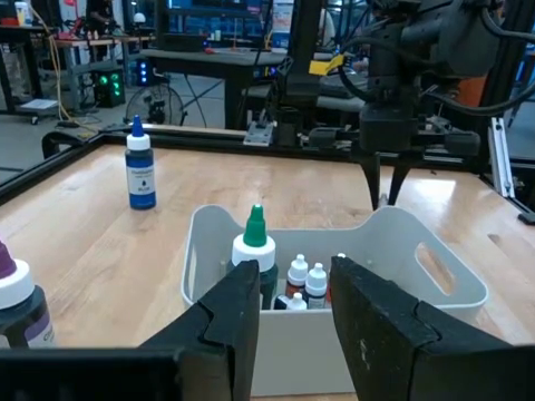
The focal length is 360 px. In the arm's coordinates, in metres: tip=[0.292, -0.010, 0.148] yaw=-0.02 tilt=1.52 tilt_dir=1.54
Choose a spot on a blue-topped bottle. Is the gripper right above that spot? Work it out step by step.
Blue-topped bottle: pixel (140, 167)
Where the gripper would land: below the picture
Offset right in the picture ≈ -0.148 m
Offset up in the picture ≈ 0.327 m
Picture right, in the arm's axes = (cos(yaw), sin(yaw)) = (cos(-0.02), sin(-0.02)) = (1.000, -0.020)
Picture up, in the arm's axes = (-sin(yaw), cos(yaw)) = (0.020, 1.000)
Move = offset right × picture right + offset up × picture up = -0.148 × (1.000, -0.020) + 0.327 × (0.020, 1.000) = (-0.141, 0.330) m
Goal = tip + move = (0.292, -0.010) + (-0.141, 0.330) = (0.151, 0.320) m
Length of the move = √((-0.141)² + 0.330²) = 0.359 m
Lined up (within 0.02 m)? 0.359 ≥ 0.02, so no
